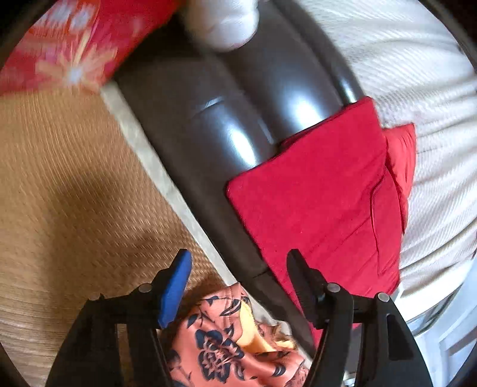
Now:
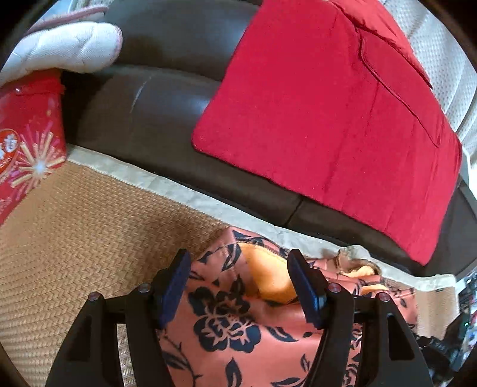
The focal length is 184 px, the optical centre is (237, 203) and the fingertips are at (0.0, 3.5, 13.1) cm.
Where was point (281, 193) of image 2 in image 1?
[256, 261]
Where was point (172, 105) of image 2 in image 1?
[232, 139]
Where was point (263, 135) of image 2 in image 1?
[277, 216]
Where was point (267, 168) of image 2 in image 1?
[264, 240]
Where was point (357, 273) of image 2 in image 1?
[282, 344]
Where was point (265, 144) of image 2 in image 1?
[274, 224]
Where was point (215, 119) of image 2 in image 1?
[255, 181]
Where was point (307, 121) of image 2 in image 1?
[308, 221]
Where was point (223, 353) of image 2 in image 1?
[212, 382]
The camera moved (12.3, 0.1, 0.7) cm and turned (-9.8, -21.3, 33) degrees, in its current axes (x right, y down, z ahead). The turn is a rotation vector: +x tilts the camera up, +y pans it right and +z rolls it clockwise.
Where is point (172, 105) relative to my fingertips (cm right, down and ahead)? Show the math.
In image 1: (232, 139)
Lens distortion: too large to triangulate
Estimated depth ≈ 26.0 cm
Right of the camera ≈ -10.8 cm
Down from the camera ≈ -16.5 cm
Offset = (right, down, depth) − fingertips = (-10.8, -16.5, 26.0) − (0.0, 3.5, 13.1) = (-10.8, -20.0, 12.9) cm
Between the fingers? no
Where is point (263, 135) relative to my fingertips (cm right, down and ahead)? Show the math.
In image 1: (277, 216)
Lens distortion: small
With the camera's turn undone = (277, 216) rotated by (9.8, 21.3, -33) degrees = (347, 135)
Parallax in x = 347 − 263 = 84 px
Pixels from centre = 347 − 237 = 110 px
Depth = (focal length × move right − pixels from centre × move ahead) / parallax = (184 × 12.3 − 110 × 0.7) / 84 = (2263.2 − 77) / 84 = 2186.2 / 84 = 26.0 cm
Right of the camera ≈ 4.0 cm
Down from the camera ≈ -10.3 cm
Offset = (right, down, depth) − fingertips = (4.0, -10.3, 26.0) − (0.0, 3.5, 13.1) = (4.0, -13.8, 12.9) cm
Between the fingers? no
